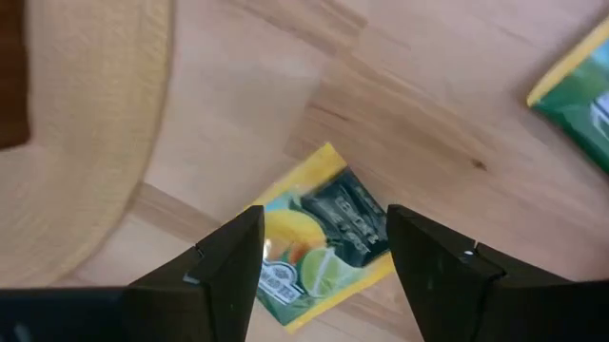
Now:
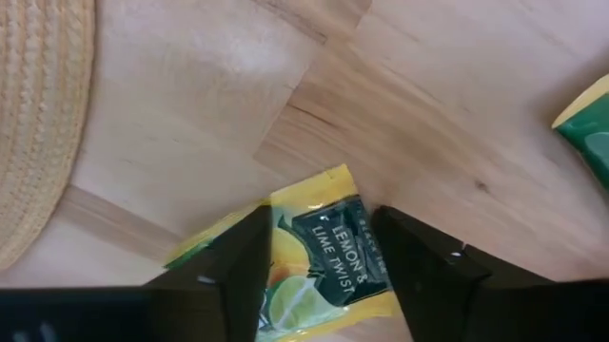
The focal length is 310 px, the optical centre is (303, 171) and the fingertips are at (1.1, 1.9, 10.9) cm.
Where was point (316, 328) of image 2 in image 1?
[348, 288]
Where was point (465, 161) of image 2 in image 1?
[461, 142]
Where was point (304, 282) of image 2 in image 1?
[325, 252]
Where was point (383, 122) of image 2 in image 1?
[386, 113]
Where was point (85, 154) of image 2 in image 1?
[155, 156]
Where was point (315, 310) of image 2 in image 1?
[342, 274]
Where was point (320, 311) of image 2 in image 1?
[346, 274]
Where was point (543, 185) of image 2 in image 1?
[536, 162]
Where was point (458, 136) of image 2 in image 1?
[450, 121]
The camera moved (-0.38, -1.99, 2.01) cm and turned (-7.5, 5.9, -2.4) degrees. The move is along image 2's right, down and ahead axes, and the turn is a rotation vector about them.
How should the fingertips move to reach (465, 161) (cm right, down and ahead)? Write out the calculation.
Match in image 1: (461, 142)
Lens distortion: small
Without the rotation = (461, 142) rotated by (7.5, -5.9, 2.4) degrees = (427, 108)
Parallax in y = 108 - 161 = -53 px
Pixels from centre = 108 - 171 = -63 px
Depth = (focal length × move down - pixels from centre × move ahead) / parallax = (310 × (-1.99) - (-63) × 2.01) / (-53) = (-616.9 - (-126.63)) / (-53) = -490.27 / (-53) = 9.3 cm
Right of the camera = (x - centre x) × depth / focal length = (465 - 303) × 9.3 / 310 = 4.9 cm
Down from the camera = (y - centre y) × depth / focal length = (161 - 171) × 9.3 / 310 = -0.3 cm
From the fingertips = (right, down, depth) - fingertips = (4.9, -0.3, 9.3) - (1.1, 1.9, 10.9) = (3.8, -2.2, -1.6) cm
Would closing now pinch that exact spot? no
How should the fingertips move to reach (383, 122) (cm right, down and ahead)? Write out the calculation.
Match in image 1: (386, 113)
Lens distortion: small
Without the rotation = (386, 113) rotated by (7.5, -5.9, 2.4) degrees = (358, 74)
Parallax in y = 74 - 122 = -48 px
Pixels from centre = 74 - 171 = -97 px
Depth = (focal length × move down - pixels from centre × move ahead) / parallax = (310 × (-1.99) - (-97) × 2.01) / (-48) = (-616.9 - (-194.97)) / (-48) = -421.93 / (-48) = 8.8 cm
Right of the camera = (x - centre x) × depth / focal length = (383 - 303) × 8.8 / 310 = 2.3 cm
Down from the camera = (y - centre y) × depth / focal length = (122 - 171) × 8.8 / 310 = -1.4 cm
From the fingertips = (right, down, depth) - fingertips = (2.3, -1.4, 8.8) - (1.1, 1.9, 10.9) = (1.2, -3.3, -2.1) cm
Would closing now pinch that exact spot? no
